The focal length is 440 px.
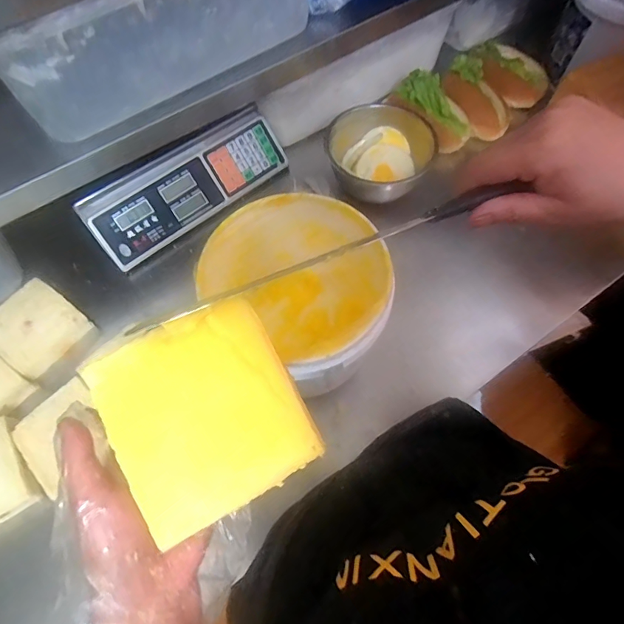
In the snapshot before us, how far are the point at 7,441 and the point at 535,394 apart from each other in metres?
1.40

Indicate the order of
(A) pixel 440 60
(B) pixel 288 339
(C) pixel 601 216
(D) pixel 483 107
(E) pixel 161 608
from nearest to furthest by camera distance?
(E) pixel 161 608 < (C) pixel 601 216 < (B) pixel 288 339 < (D) pixel 483 107 < (A) pixel 440 60

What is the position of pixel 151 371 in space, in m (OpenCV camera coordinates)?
(-0.093, 0.034, 0.254)

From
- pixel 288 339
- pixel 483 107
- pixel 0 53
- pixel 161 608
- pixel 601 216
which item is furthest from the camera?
pixel 483 107

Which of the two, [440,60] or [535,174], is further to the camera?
[440,60]

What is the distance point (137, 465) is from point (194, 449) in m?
0.03

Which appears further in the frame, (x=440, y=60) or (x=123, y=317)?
(x=440, y=60)

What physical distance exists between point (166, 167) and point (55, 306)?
10.33 inches

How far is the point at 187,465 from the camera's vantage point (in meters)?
0.25

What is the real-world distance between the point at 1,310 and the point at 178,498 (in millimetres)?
525

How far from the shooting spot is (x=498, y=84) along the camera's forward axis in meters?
0.79

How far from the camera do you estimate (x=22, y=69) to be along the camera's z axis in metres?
0.43

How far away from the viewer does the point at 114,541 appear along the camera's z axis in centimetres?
24.0

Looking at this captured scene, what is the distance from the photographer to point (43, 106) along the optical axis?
471 millimetres

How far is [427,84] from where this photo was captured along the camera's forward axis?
74.7cm

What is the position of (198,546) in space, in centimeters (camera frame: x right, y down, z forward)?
(-6.8, 13.9, 26.6)

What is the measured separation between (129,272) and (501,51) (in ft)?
2.56

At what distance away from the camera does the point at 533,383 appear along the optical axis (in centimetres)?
141.1

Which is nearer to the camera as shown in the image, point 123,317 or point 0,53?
point 0,53

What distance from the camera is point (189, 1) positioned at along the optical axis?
46.9 centimetres

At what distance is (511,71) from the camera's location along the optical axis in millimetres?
774

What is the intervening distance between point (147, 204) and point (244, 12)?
300 mm

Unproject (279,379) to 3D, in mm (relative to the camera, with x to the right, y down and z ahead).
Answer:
(-19, 39, 260)
